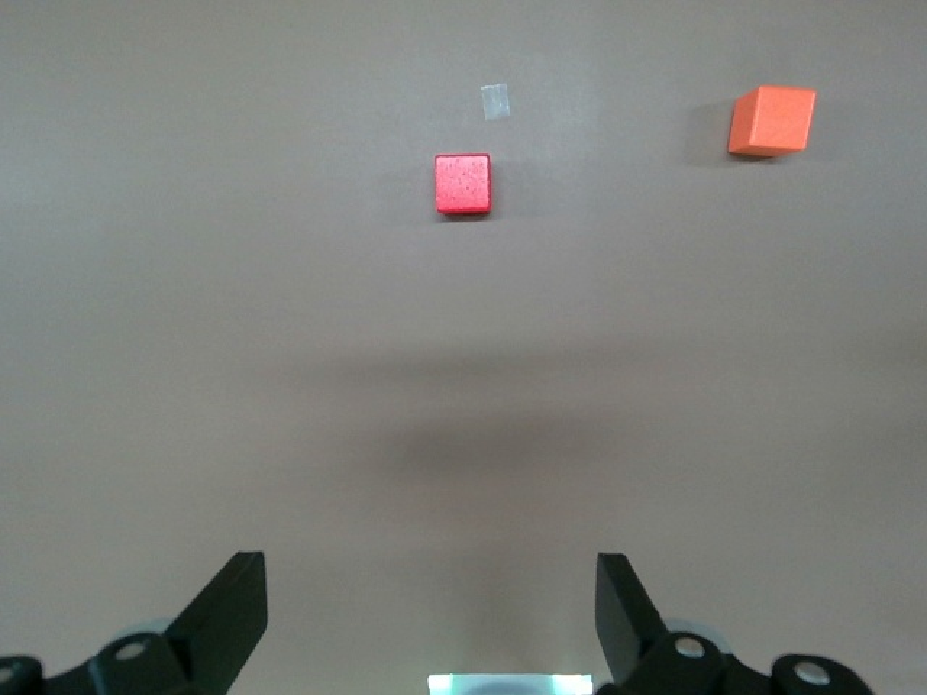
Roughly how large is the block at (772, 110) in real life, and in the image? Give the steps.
Physical size ≈ 5.5 cm
Edge pixels: (769, 155), (775, 86)
Apparent size = √((775 - 769)² + (155 - 86)²) = 69 px
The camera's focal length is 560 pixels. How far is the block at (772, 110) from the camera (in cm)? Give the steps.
Distance = focal length · physical size / apparent size = 560 · 5.5 / 69 = 44.6 cm
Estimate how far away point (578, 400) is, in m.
0.587
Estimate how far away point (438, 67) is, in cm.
51.3
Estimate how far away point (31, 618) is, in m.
0.666
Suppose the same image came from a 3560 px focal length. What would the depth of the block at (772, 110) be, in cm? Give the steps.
Distance = focal length · physical size / apparent size = 3560 · 5.5 / 69 = 283.8 cm
